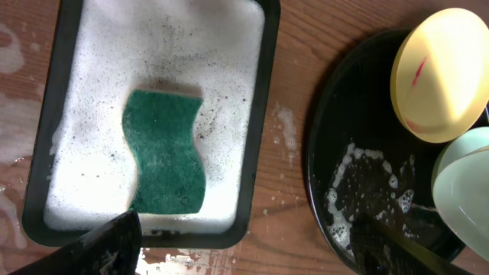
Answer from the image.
Q1. In the picture, is moving to the green sponge from the centre a move towards or away from the right edge?
A1. away from

Q2. If the gripper's shell got scuffed by the green sponge, which side, left or right in the camera's view, would the scuff least likely be on?
A2. right

